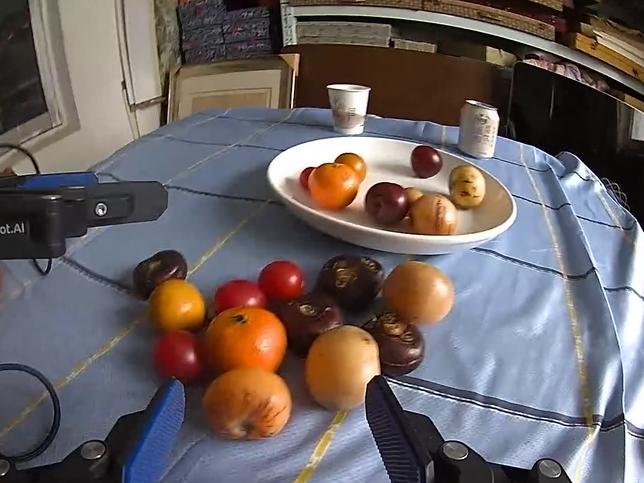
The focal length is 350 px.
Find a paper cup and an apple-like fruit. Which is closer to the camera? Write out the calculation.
Paper cup: at (348, 107), depth ≈ 51.5 cm
Apple-like fruit: at (247, 403), depth ≈ 14.8 cm
Depths: 14.8 < 51.5
Closer: apple-like fruit
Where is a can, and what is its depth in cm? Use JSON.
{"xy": [479, 127], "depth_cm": 43.1}
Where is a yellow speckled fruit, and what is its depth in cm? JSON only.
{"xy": [466, 185], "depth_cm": 29.7}
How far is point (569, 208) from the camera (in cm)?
31.9
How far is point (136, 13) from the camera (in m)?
1.11
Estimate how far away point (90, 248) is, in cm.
32.0
